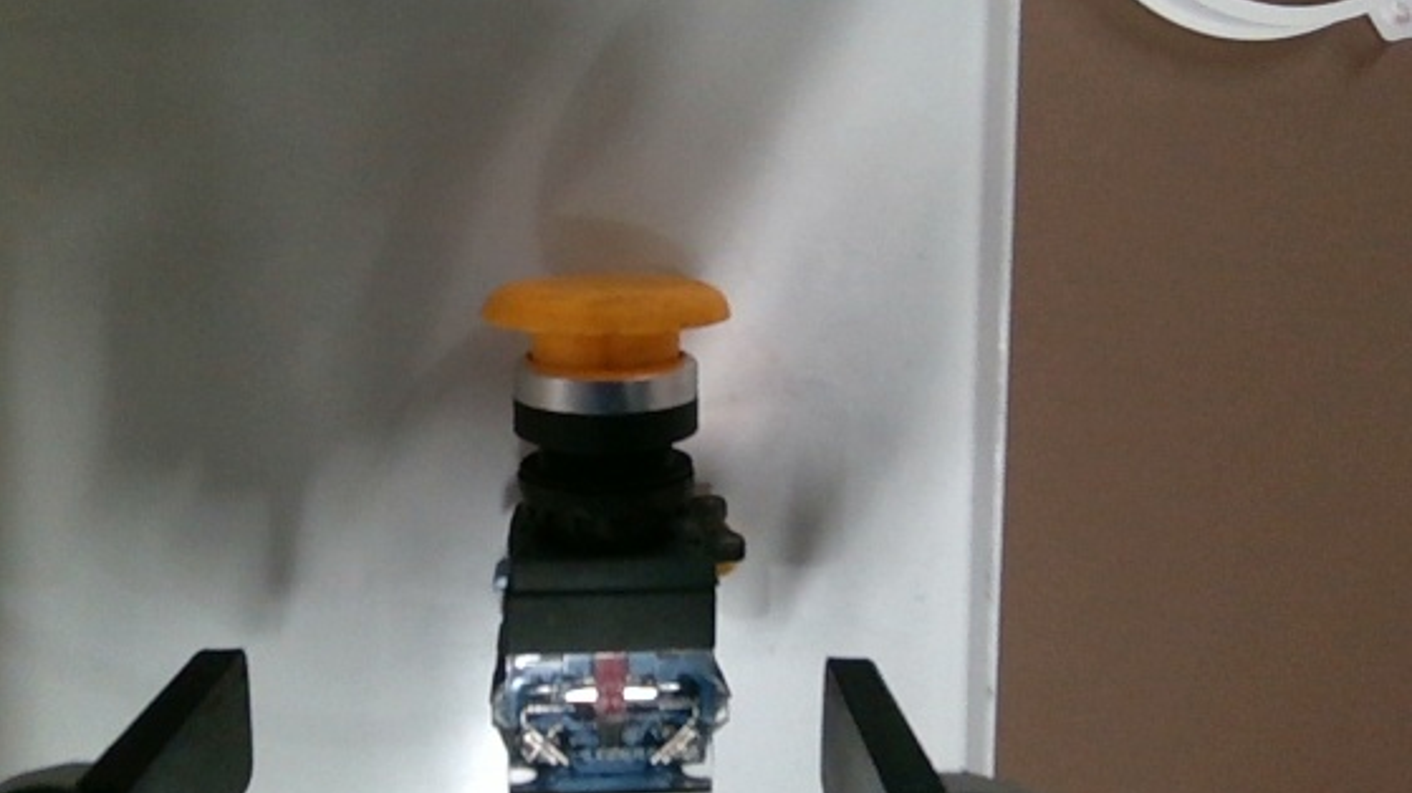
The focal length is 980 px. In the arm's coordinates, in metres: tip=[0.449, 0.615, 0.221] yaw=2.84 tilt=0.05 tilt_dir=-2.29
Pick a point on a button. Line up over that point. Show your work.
Button: pixel (604, 524)
Where the gripper would land: (545, 680)
Offset right in the image ≈ 0.010 m
Offset up in the image ≈ 0.030 m
Image right, in the arm's axes = (cos(yaw), sin(yaw)) = (cos(2.84), sin(2.84)) = (-0.955, 0.297)
Image up, in the arm's axes = (-sin(yaw), cos(yaw)) = (-0.297, -0.955)
Move = offset right * image right + offset up * image up = 0.010 * (-0.955, 0.297) + 0.030 * (-0.297, -0.955) = (-0.018, -0.026) m
Target = tip + move = (0.449, 0.615) + (-0.018, -0.026) = (0.431, 0.589) m
Distance to move = sqrt((-0.018)^2 + (-0.026)^2) = 0.032 m
Already lined up (within 0.02 m)? 0.032 >= 0.02, so no
